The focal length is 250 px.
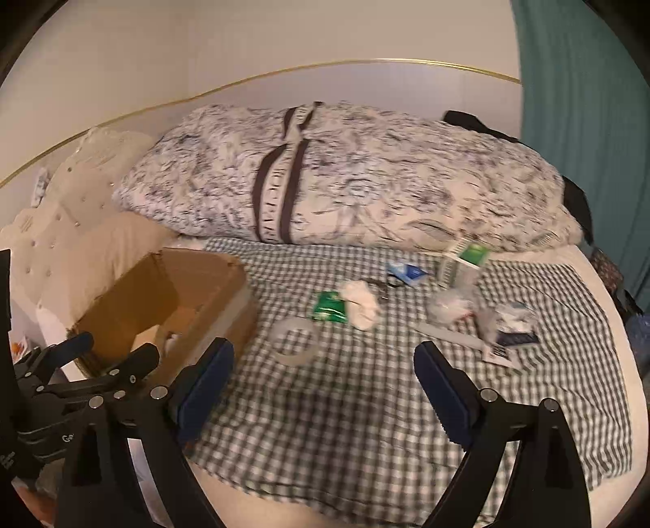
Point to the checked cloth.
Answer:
(345,406)

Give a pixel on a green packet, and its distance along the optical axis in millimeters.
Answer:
(331, 306), 433 millimeters

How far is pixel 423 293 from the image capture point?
0.462m

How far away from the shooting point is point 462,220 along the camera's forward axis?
0.525 metres

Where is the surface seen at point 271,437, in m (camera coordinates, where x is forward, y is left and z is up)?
(0.269, 0.069, -0.214)

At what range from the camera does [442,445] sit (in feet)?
0.773

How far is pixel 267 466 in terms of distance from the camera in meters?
0.233

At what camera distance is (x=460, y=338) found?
36.0 centimetres

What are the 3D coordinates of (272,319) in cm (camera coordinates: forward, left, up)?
(44.5, 9.5, -8.6)

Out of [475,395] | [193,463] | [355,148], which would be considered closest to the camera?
[475,395]

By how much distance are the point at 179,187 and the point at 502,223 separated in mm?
955

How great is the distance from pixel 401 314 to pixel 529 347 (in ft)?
0.833

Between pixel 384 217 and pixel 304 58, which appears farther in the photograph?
pixel 304 58

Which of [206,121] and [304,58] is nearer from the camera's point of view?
[206,121]

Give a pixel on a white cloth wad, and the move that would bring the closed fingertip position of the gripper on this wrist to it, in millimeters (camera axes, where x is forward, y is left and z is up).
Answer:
(363, 305), offset (290, -64, -18)

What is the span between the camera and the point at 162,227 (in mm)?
682

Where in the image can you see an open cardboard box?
(211, 284)

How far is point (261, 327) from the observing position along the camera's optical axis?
432 millimetres

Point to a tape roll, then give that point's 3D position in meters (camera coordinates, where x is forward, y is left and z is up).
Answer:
(296, 341), at (0.400, 0.047, -0.113)

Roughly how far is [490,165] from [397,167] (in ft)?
0.992

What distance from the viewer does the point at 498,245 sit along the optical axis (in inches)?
20.21

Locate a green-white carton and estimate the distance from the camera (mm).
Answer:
(463,262), 409 mm

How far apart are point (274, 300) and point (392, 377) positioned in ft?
0.879
